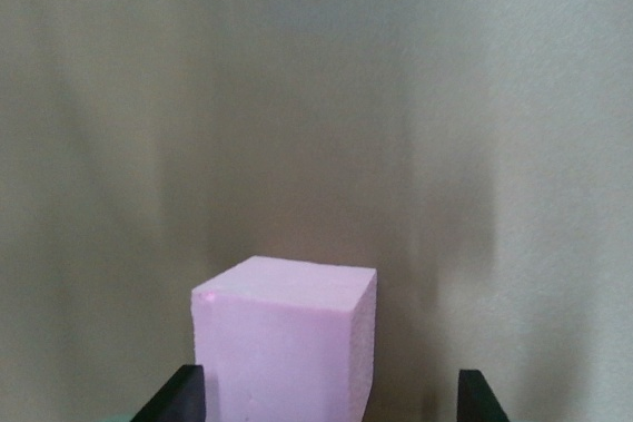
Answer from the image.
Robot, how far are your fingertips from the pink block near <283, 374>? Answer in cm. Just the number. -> 2.2
